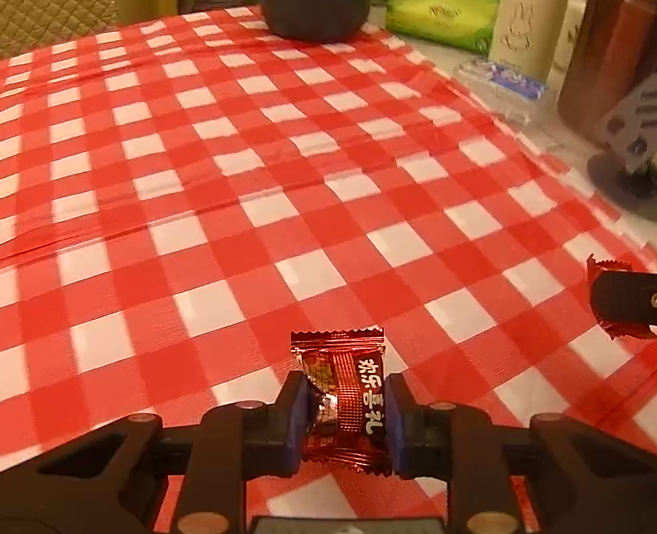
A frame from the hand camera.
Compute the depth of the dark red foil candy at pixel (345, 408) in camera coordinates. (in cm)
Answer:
Looks like 14.3 cm.
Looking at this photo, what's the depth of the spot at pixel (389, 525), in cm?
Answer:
It's about 6.1 cm away.
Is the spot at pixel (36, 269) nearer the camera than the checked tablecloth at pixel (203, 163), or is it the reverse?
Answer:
The spot at pixel (36, 269), I think.
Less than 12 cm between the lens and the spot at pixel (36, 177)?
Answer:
No
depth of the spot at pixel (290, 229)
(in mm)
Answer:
The camera is 275 mm from the spot at pixel (290, 229).
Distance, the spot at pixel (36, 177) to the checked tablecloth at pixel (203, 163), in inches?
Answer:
Around 4.9 in, point to point.
